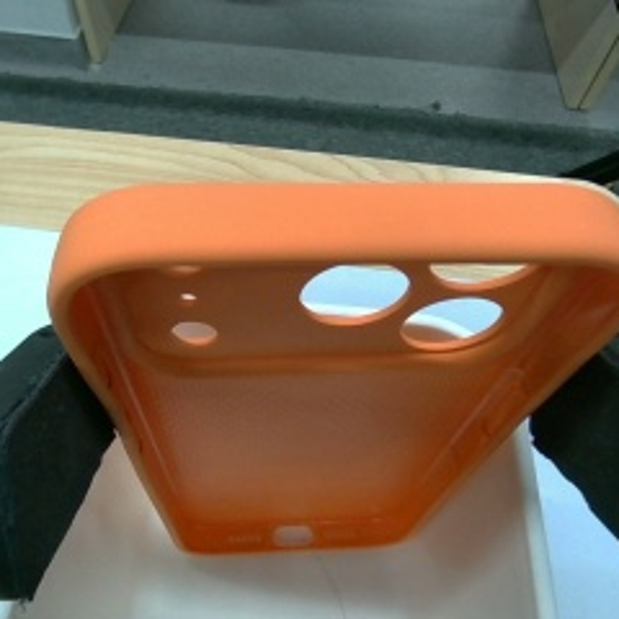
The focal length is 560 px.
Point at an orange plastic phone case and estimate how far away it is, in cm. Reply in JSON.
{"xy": [308, 419], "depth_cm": 9.9}
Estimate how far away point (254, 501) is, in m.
0.160
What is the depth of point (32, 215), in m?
0.296
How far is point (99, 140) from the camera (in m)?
0.331
